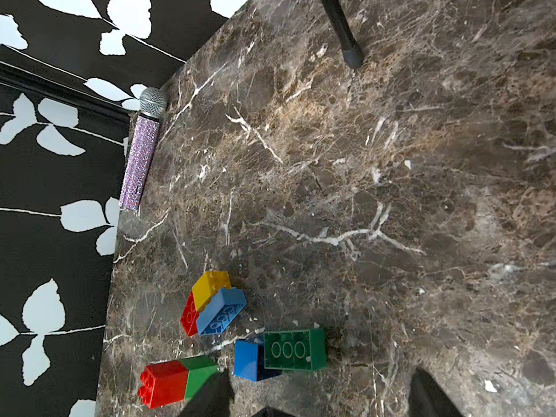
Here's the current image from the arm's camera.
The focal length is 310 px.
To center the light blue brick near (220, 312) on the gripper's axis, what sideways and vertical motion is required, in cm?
Left 11 cm, down 18 cm
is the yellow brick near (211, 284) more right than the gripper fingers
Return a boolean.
False
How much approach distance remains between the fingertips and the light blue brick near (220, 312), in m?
0.22 m
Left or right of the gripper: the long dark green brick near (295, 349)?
Left
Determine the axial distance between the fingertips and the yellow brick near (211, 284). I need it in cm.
24 cm
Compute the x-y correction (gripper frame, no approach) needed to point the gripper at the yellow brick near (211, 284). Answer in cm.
Left 13 cm, down 16 cm
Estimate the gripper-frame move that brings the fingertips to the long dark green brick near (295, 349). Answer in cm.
Left 2 cm, down 15 cm, forward 14 cm
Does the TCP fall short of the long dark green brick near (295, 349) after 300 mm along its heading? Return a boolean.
False
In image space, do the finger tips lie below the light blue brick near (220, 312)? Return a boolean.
True
